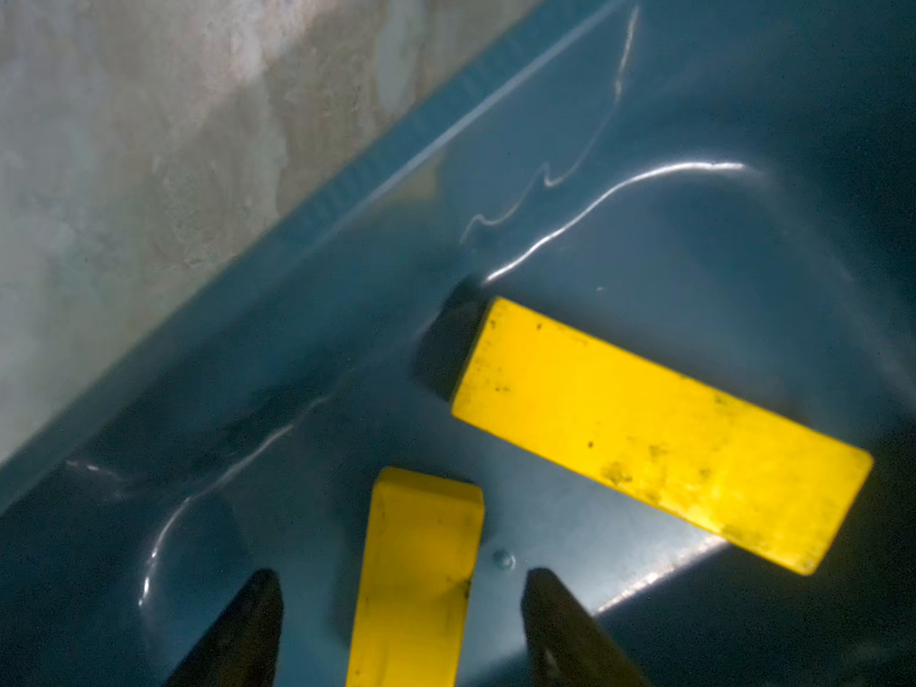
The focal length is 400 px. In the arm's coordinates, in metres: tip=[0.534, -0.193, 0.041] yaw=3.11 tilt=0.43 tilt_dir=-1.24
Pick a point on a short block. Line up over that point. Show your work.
Short block: pixel (415, 585)
Going straight down, the gripper lands at: (406, 564)
Gap right in the image ≈ 0.002 m
Gap up in the image ≈ -0.006 m
Image right, in the arm's axes = (cos(yaw), sin(yaw)) = (cos(3.11), sin(3.11)) = (-1.000, 0.032)
Image up, in the arm's axes = (-sin(yaw), cos(yaw)) = (-0.032, -1.000)
Move = gap right * image right + gap up * image up = 0.002 * (-1.000, 0.032) + (-0.006) * (-0.032, -1.000) = (-0.002, 0.006) m
Target = tip + move = (0.534, -0.193) + (-0.002, 0.006) = (0.532, -0.187) m
Length of the move = sqrt((-0.002)^2 + 0.006^2) = 0.006 m
Lined up to begin with (within 0.02 m)? 0.006 < 0.02, so yes
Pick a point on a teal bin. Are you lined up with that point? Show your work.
Teal bin: pixel (729, 110)
Going straight down, the gripper lands at: (406, 564)
Gap right in the image ≈ 0.068 m
Gap up in the image ≈ 0.098 m
Image right, in the arm's axes = (cos(yaw), sin(yaw)) = (cos(3.11), sin(3.11)) = (-1.000, 0.032)
Image up, in the arm's axes = (-sin(yaw), cos(yaw)) = (-0.032, -1.000)
Move = gap right * image right + gap up * image up = 0.068 * (-1.000, 0.032) + 0.098 * (-0.032, -1.000) = (-0.071, -0.096) m
Target = tip + move = (0.534, -0.193) + (-0.071, -0.096) = (0.463, -0.289) m
Length of the move = sqrt((-0.071)^2 + (-0.096)^2) = 0.119 m
Lined up (within 0.02 m)? 0.119 >= 0.02, so no
